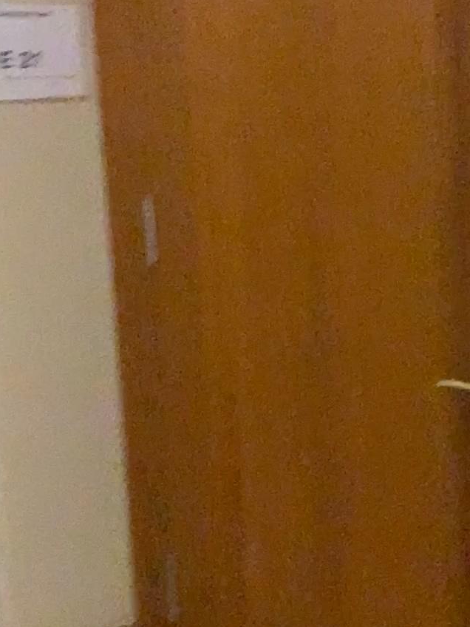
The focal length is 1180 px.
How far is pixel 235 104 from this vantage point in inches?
96.2

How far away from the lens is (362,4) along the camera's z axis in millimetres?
2149

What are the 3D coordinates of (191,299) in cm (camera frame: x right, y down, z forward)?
(-10, -3, 265)

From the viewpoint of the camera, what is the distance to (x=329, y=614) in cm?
251

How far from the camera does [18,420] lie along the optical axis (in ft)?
9.14

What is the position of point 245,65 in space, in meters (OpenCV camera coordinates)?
(0.02, -0.51, 2.40)

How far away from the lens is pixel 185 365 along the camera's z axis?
2.71 m

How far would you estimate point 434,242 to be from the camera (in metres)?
2.12

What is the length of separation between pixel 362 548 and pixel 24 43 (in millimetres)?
1322

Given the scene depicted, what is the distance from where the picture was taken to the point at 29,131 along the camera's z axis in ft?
8.81

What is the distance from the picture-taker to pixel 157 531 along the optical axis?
2.91 m

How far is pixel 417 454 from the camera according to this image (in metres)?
2.24

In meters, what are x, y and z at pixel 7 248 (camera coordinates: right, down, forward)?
(-0.51, -0.15, 2.71)
